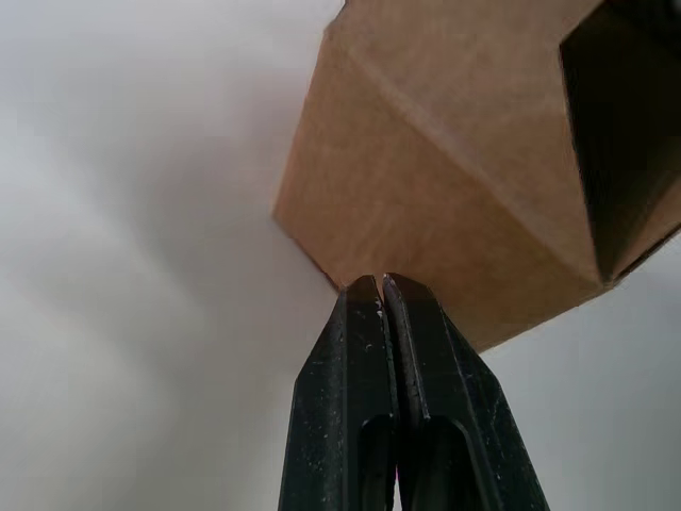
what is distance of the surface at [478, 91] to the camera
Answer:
2.7 inches from the camera.
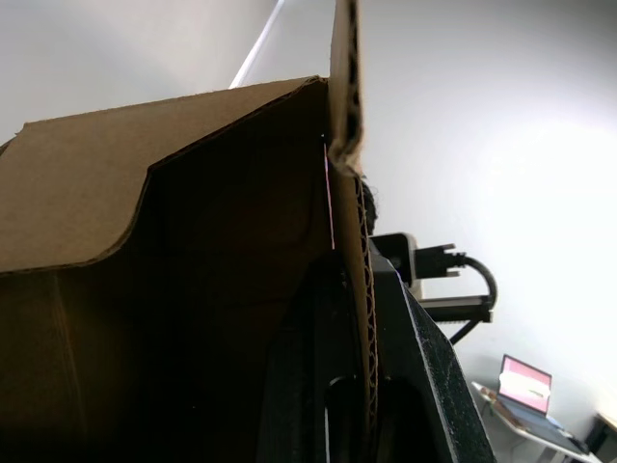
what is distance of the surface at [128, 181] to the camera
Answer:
2.7 inches from the camera.
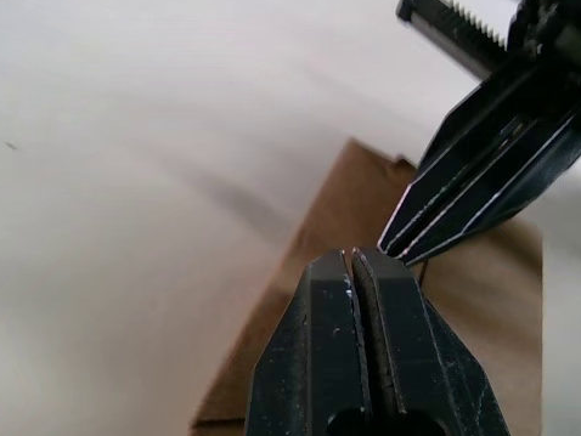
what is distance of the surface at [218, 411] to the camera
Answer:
3.4 inches from the camera.
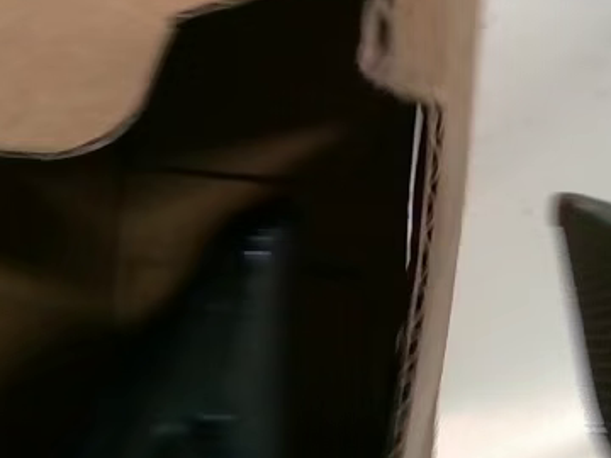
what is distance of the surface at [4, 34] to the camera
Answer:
3.1 inches from the camera.
